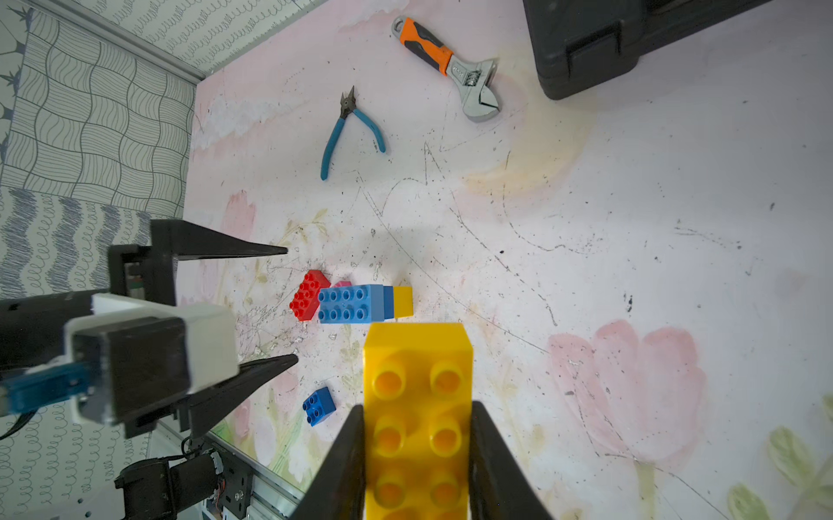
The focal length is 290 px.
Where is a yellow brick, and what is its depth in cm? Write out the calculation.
Location: (418, 356)
Edge pixels: (365, 421), (470, 421)
Apparent size = 470 - 365 = 105 px
True size: about 3.0 cm
Depth = focal length * true size / apparent size = 290 * 3.0 / 105 = 8.3 cm
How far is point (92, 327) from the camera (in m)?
0.11
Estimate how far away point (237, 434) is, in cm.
49.6
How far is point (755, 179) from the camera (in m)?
0.20
